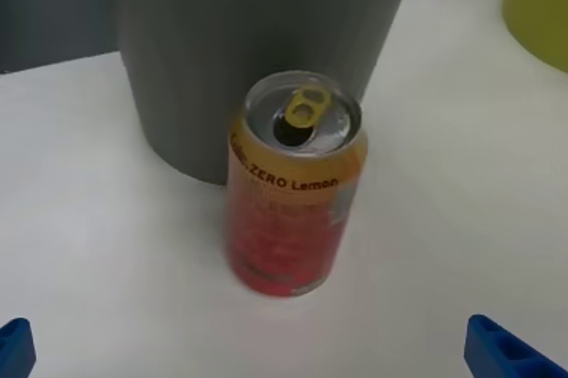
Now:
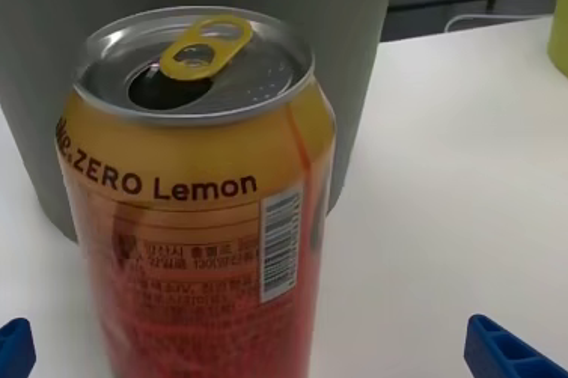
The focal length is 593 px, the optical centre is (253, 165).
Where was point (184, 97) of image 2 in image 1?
[302, 137]
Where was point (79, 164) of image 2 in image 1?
[252, 171]
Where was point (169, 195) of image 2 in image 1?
[299, 187]
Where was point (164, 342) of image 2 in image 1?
[278, 245]
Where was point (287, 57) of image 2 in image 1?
[345, 108]
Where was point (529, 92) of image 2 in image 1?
[484, 48]
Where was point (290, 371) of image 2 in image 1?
[332, 255]
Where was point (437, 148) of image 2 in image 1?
[415, 97]
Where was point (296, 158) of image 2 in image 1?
[353, 167]
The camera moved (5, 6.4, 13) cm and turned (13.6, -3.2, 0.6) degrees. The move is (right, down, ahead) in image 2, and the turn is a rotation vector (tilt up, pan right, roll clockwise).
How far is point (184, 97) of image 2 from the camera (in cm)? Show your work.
Same point in image 1: (302, 137)
Lens distortion: small
With the camera's turn undone = (302, 137) rotated by (-13.6, 3.2, -0.6) degrees = (337, 279)
Disparity in y = 279 - 97 = 182 px
Pixels from centre = 279 - 165 = 114 px
Depth = (focal length * move down - pixels from centre * move ahead) / disparity = (593 * 6.4 - 114 * 13) / 182 = (3795.2 - 1482) / 182 = 2313.2 / 182 = 12.7 cm
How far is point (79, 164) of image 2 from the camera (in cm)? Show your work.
Same point in image 1: (252, 171)
Lens distortion: small
With the camera's turn undone = (252, 171) rotated by (-13.6, 3.2, -0.6) degrees = (287, 315)
Disparity in x = 287 - 79 = 208 px
Pixels from centre = 287 - 253 = 34 px
Depth = (focal length * move right - pixels from centre * move ahead) / disparity = (593 * 5 - 34 * 13) / 208 = (2965 - 442) / 208 = 2523 / 208 = 12.1 cm
